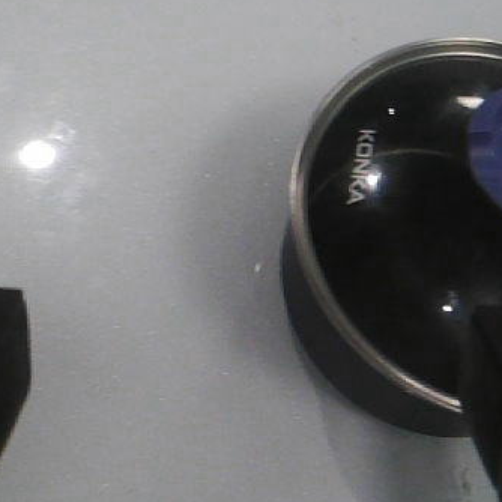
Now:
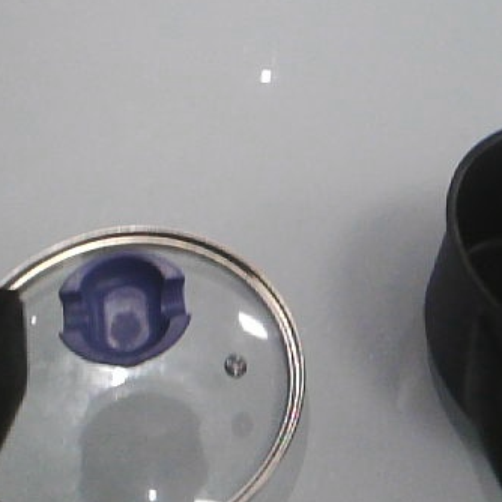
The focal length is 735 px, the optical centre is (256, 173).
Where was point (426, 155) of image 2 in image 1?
[289, 56]
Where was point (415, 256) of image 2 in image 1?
[274, 189]
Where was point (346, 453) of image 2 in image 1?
[201, 421]
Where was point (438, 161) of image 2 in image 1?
[302, 63]
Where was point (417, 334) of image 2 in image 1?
[273, 281]
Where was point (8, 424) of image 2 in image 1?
on the gripper
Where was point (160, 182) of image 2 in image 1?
out of view
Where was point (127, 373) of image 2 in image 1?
out of view
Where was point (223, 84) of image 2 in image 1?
out of view
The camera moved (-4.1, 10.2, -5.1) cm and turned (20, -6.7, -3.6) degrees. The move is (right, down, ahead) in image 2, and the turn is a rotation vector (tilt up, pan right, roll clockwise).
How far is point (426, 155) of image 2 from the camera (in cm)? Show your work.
Same point in image 1: (289, 56)
Lens distortion: small
Corrected for the turn = (289, 56) rotated by (-20, 6.7, 3.6) degrees = (377, 321)
Shift in y = 321 - 155 = 166 px
Pixels from centre = 321 - 173 = 148 px
Depth = (focal length * move down - pixels from centre * move ahead) / shift = (735 * 10.2 - 148 * (-5.1)) / 166 = (7497 - (-754.8)) / 166 = 8251.8 / 166 = 49.7 cm
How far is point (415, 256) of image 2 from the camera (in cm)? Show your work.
Same point in image 1: (274, 189)
Lens distortion: small
Corrected for the turn = (274, 189) rotated by (-20, 6.7, 3.6) degrees = (356, 465)
Shift in y = 465 - 256 = 209 px
Pixels from centre = 465 - 173 = 292 px
Depth = (focal length * move down - pixels from centre * move ahead) / shift = (735 * 10.2 - 292 * (-5.1)) / 209 = (7497 - (-1489.2)) / 209 = 8986.2 / 209 = 43.0 cm
